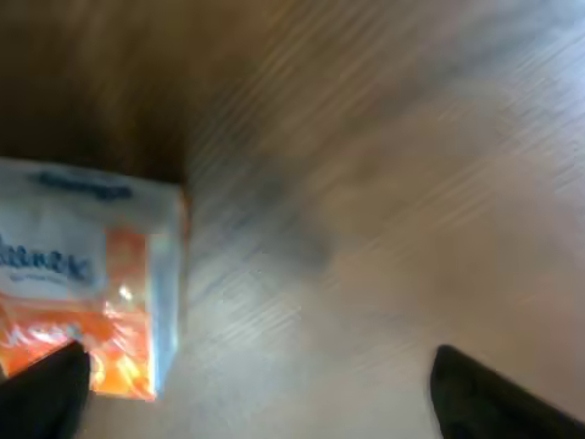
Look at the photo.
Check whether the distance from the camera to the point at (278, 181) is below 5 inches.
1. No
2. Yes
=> 2
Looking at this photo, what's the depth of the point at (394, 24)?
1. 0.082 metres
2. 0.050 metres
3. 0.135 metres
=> 1
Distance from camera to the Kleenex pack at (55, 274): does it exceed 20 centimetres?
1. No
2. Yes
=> 1
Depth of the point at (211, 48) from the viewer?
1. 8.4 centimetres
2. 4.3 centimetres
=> 1
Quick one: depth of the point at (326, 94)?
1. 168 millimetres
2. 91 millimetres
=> 2
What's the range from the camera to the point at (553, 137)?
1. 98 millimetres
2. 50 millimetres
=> 1
